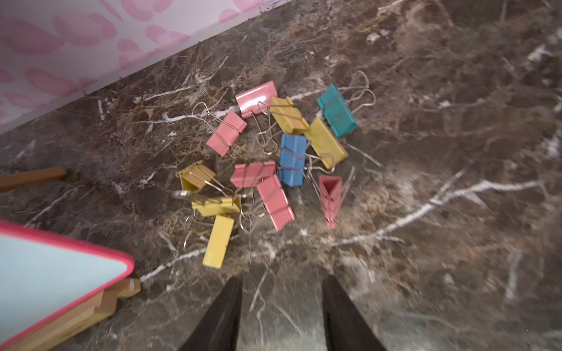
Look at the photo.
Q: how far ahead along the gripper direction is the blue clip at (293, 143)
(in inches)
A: Roughly 5.5 inches.
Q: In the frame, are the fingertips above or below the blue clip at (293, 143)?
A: Below.
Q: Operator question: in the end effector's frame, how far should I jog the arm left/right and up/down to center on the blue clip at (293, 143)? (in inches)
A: 0.6 inches right, 0.9 inches up.
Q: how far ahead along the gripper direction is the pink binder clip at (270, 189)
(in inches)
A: Roughly 4.7 inches.
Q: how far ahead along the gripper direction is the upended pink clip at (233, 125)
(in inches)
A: Roughly 7.3 inches.
